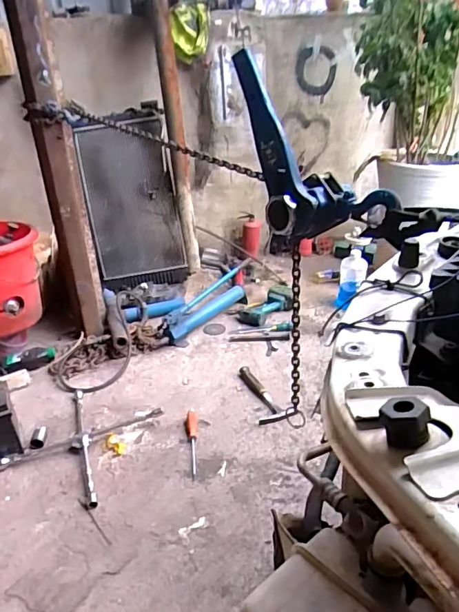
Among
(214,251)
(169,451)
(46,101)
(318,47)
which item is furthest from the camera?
(214,251)

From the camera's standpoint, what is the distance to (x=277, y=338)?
213.3 centimetres

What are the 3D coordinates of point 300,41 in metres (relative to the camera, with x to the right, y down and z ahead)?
(0.355, -1.330, 2.456)

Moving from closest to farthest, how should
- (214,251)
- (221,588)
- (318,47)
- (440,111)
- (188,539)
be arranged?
(221,588)
(188,539)
(440,111)
(318,47)
(214,251)

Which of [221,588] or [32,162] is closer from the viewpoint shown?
[221,588]

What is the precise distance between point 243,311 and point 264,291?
34.1 cm

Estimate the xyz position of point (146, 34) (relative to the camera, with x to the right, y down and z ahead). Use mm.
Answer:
(-382, -1246, 2249)

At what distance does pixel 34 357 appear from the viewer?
6.721 feet

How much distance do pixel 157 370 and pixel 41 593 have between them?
94.0cm

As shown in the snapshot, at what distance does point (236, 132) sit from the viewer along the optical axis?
275.1 cm

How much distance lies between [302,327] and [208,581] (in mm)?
1305

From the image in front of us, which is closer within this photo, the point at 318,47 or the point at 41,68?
the point at 41,68

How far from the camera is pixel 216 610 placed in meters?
1.071

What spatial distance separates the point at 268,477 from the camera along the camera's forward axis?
140.0 centimetres

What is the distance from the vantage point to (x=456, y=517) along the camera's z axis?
0.621ft

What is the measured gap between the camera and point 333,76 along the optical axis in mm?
2613

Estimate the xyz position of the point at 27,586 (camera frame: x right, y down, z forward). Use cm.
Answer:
(-47.7, 66.2, 115.4)

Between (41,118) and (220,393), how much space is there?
1.220 meters

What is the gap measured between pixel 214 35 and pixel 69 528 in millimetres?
2296

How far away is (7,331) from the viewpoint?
6.432 ft

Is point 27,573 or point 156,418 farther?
point 156,418

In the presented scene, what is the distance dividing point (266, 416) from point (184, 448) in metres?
0.294

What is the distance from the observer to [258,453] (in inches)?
58.81
